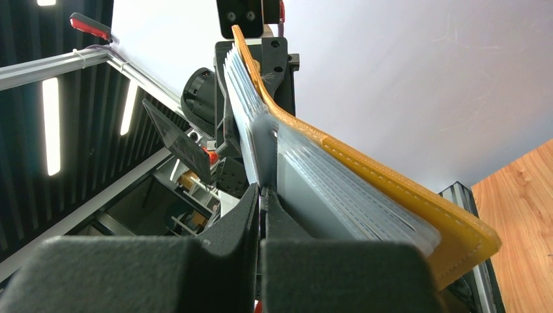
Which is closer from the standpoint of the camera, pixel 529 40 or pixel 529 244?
pixel 529 244

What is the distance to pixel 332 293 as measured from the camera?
0.03 metres

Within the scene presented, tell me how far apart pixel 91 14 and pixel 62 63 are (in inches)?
72.04

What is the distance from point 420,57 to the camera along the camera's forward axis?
519 millimetres

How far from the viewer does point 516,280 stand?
0.37m

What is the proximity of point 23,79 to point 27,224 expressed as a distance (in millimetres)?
3296

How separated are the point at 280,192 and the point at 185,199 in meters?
4.42

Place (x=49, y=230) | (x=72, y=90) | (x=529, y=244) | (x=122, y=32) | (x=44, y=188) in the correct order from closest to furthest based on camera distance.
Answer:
(x=529, y=244), (x=122, y=32), (x=72, y=90), (x=44, y=188), (x=49, y=230)

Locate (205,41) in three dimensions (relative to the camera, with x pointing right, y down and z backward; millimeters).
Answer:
(-161, -268, -661)

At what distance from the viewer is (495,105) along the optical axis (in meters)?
0.51

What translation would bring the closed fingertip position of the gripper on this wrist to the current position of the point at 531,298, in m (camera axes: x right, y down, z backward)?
(0.322, 0.158, -0.194)

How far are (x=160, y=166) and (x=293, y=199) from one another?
452.8cm

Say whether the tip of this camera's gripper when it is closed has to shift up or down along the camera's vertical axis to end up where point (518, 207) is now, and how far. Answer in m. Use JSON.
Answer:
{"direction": "down", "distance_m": 0.063}

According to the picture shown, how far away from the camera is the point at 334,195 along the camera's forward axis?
104mm

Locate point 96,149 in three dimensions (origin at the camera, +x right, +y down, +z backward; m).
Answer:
(-2.060, -0.066, -3.226)

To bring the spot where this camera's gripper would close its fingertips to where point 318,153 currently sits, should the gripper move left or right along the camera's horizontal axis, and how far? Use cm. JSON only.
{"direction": "right", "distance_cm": 2.3}

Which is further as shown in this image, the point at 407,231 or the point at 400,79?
the point at 400,79

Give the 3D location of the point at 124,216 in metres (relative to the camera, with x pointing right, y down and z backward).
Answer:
(-2.168, 0.890, -4.037)

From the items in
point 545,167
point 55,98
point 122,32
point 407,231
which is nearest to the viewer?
point 407,231

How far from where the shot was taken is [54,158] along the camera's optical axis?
260.8cm

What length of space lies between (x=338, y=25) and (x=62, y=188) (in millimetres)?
3658

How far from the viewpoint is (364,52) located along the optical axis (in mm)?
552

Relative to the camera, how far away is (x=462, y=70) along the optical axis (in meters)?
0.50

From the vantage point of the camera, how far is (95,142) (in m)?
3.15

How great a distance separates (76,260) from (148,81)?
84.5cm

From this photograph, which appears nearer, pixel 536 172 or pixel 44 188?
pixel 536 172

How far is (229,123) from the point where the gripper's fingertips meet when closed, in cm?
7.3
